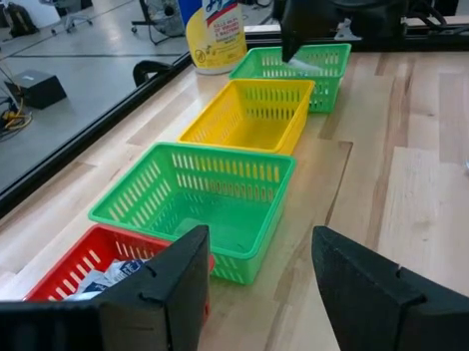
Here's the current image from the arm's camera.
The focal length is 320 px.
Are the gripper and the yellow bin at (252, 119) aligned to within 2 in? yep
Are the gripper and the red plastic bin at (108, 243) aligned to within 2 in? nope
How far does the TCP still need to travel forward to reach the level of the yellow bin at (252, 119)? 13.8 in
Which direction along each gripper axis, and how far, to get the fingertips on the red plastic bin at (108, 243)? 4.4 in to the left, 3.2 in down, 5.2 in forward
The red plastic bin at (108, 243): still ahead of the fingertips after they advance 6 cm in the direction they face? yep
